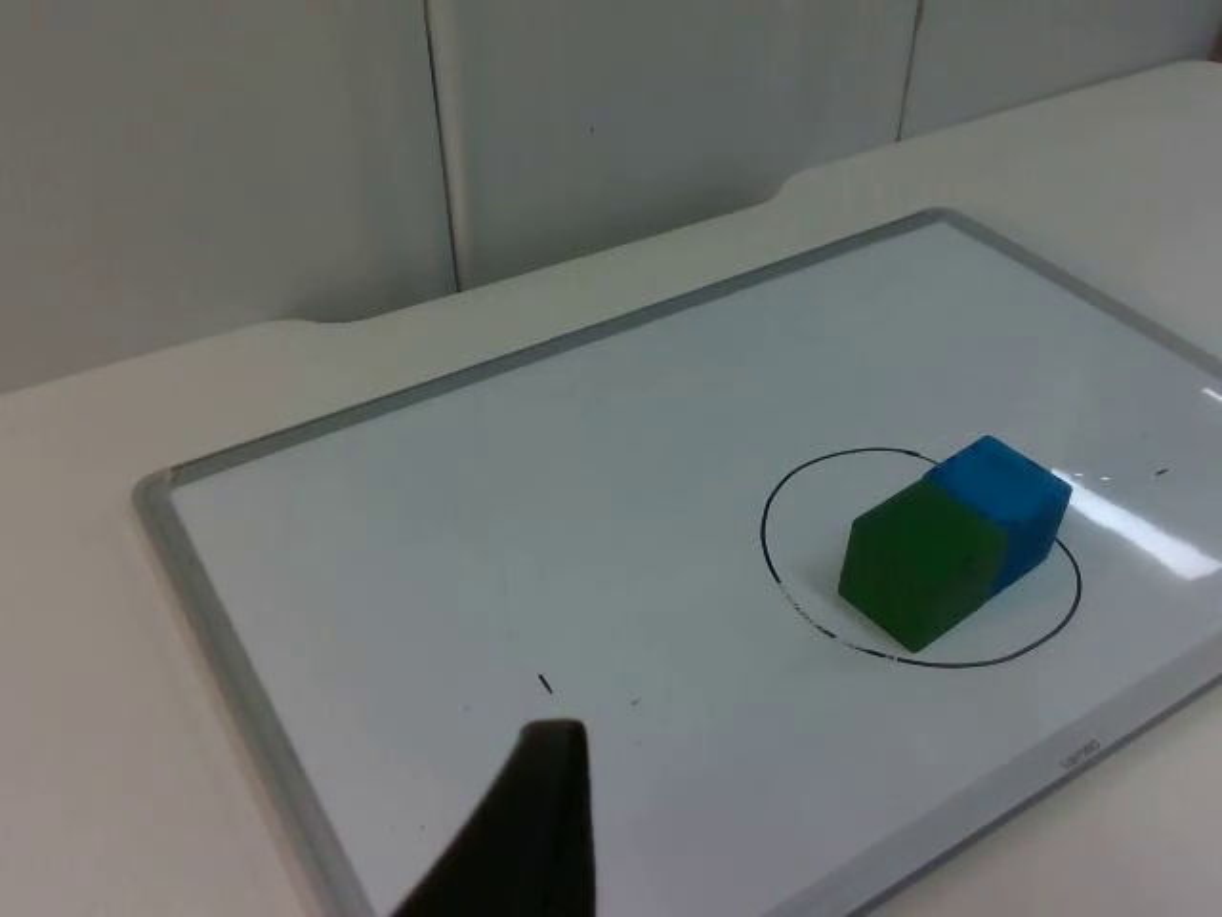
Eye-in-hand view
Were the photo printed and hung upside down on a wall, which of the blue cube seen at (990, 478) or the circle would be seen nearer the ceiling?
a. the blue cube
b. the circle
b
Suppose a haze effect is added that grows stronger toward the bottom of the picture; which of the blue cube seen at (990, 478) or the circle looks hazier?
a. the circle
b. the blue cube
a
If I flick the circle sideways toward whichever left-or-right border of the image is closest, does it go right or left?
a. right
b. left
a
